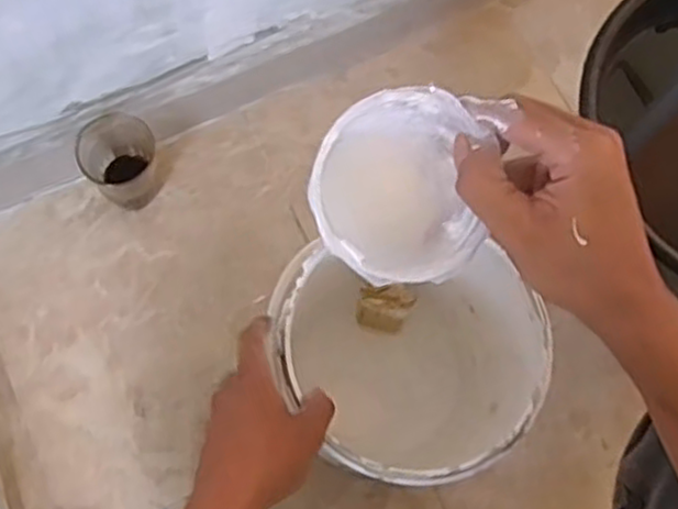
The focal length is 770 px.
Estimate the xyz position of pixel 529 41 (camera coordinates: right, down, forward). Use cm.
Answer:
(19.6, -22.1, 81.7)

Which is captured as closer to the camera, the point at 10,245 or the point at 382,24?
the point at 10,245

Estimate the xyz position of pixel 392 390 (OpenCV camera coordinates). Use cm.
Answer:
(4.6, 11.9, 68.3)

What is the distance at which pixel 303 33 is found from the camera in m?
0.703

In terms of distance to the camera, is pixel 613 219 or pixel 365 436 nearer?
pixel 613 219

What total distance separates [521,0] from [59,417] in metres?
0.600

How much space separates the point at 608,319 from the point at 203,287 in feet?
1.331

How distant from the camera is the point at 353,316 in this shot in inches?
27.34

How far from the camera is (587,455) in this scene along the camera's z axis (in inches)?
26.87

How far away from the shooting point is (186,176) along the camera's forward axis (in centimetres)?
72.3

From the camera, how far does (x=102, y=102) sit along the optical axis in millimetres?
653

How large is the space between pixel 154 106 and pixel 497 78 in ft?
1.177

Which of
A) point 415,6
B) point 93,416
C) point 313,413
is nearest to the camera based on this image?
point 313,413

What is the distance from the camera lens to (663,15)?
641mm

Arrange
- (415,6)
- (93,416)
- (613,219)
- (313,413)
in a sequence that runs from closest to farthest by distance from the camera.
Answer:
(613,219), (313,413), (93,416), (415,6)

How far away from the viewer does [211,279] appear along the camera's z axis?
696mm

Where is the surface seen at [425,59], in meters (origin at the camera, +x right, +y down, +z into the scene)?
(0.086, -0.193, 0.777)

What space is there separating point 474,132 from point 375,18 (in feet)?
1.306

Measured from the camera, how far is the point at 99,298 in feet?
2.241

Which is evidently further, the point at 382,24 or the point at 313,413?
the point at 382,24

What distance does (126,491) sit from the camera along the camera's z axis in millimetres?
647

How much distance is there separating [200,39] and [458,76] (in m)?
0.282

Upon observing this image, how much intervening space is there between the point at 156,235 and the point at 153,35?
7.47 inches
